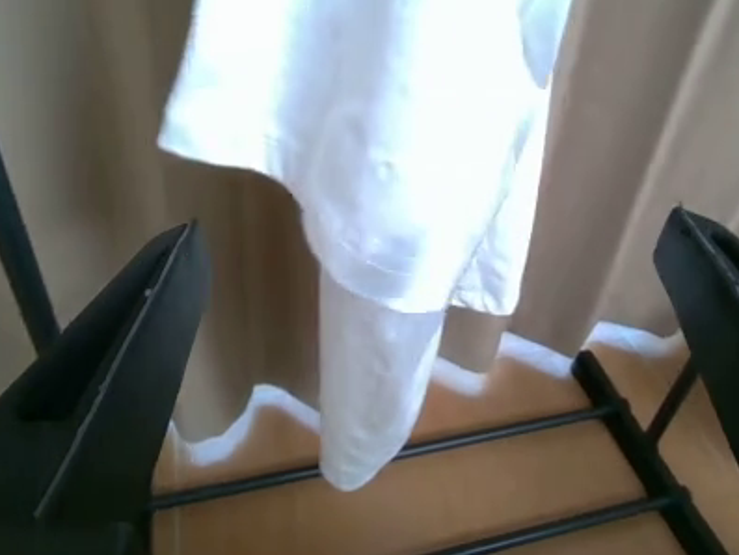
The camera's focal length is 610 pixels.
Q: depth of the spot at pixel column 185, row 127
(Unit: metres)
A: 0.23 metres, roughly.
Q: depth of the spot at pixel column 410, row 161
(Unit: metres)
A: 0.19 metres, roughly.
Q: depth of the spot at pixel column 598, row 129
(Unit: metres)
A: 0.80 metres, roughly.
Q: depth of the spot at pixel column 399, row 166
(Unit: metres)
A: 0.19 metres, roughly.
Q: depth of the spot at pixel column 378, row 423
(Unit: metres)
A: 0.46 metres, roughly.
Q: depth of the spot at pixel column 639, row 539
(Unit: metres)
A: 0.85 metres, roughly.
